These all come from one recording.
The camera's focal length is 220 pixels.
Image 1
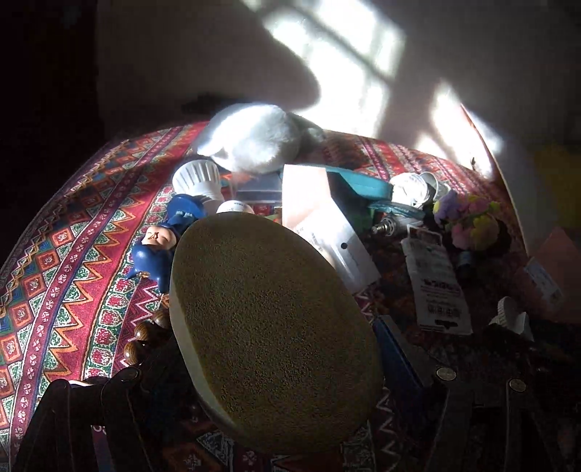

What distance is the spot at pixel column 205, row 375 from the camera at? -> 59 millimetres
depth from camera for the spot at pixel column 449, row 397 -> 50 millimetres
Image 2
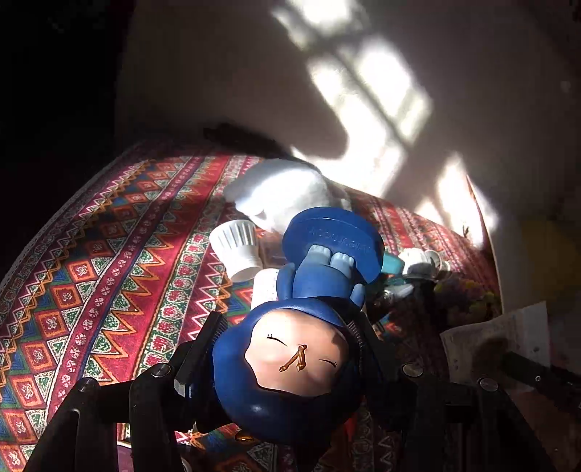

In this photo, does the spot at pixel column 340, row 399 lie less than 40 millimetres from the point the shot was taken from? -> no
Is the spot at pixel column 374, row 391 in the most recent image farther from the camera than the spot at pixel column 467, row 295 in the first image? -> no
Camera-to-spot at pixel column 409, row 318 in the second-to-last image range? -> 186 millimetres
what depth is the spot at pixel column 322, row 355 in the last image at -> 72 millimetres
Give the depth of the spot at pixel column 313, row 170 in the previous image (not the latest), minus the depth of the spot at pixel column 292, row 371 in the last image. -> 171 millimetres
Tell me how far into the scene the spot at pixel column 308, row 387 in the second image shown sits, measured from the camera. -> 64 millimetres
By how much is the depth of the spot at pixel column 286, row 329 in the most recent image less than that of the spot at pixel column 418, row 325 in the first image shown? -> 104 millimetres
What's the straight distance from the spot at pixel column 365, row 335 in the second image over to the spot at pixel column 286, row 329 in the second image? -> 35 millimetres
